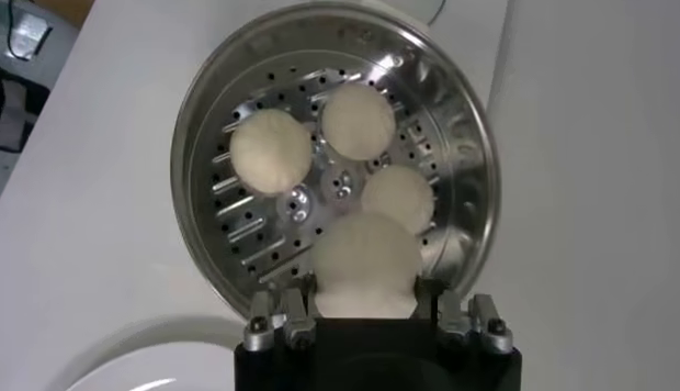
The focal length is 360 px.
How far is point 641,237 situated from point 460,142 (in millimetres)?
596

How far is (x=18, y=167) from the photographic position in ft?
1.371

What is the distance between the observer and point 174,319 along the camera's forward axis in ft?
1.460

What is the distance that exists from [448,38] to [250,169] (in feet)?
1.574

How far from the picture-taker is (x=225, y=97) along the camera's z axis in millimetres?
347

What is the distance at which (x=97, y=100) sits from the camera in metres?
0.450

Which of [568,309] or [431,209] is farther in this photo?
[568,309]

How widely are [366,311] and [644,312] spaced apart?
0.766 m

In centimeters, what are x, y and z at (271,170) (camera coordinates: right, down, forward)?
(-6.0, -2.2, 32.0)

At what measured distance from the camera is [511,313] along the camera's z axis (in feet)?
1.951

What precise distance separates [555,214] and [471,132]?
15.60 inches

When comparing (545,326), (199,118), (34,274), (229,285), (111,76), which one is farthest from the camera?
(545,326)

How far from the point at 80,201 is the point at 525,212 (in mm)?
671

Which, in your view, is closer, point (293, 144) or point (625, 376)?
point (293, 144)

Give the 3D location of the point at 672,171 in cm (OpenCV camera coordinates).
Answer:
(73.1, -5.2, 76.5)

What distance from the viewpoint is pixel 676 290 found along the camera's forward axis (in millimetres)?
723

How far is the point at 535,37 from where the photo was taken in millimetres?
686

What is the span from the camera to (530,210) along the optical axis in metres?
0.634

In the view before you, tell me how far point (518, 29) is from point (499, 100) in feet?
0.514

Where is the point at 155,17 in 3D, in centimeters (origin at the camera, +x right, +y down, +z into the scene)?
(-24.6, -23.7, 48.3)

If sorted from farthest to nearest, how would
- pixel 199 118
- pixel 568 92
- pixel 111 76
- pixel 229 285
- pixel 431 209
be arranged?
pixel 568 92, pixel 111 76, pixel 431 209, pixel 199 118, pixel 229 285

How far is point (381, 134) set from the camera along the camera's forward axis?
0.358 meters

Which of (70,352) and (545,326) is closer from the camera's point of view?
(70,352)
